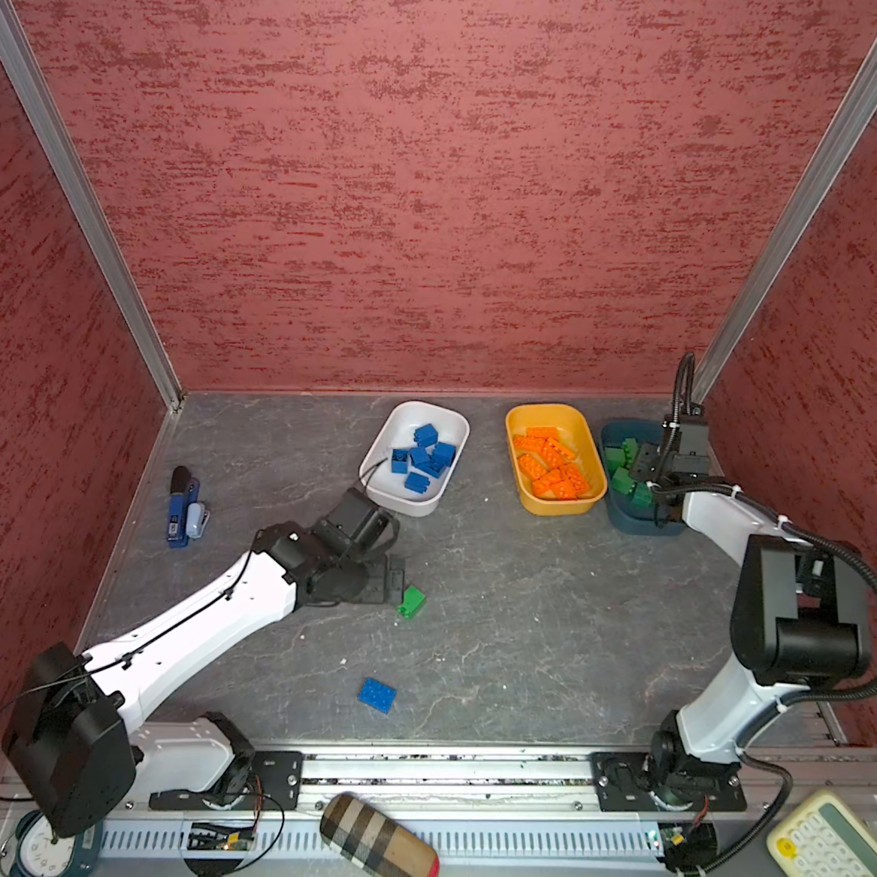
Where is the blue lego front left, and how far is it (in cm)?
(376, 694), 81.2 cm
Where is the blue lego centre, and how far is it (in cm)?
(443, 455), 109.7 cm
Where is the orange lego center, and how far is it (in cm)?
(528, 461), 109.8 cm
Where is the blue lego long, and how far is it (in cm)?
(426, 433), 114.2 cm
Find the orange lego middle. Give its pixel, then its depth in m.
(552, 488), 1.079 m
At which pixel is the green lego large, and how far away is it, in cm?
(410, 600), 90.4 cm
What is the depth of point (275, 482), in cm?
108.8
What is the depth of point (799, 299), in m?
0.94
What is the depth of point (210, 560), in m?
0.98
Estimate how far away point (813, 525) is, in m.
0.91
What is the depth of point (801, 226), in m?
0.94
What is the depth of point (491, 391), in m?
1.27
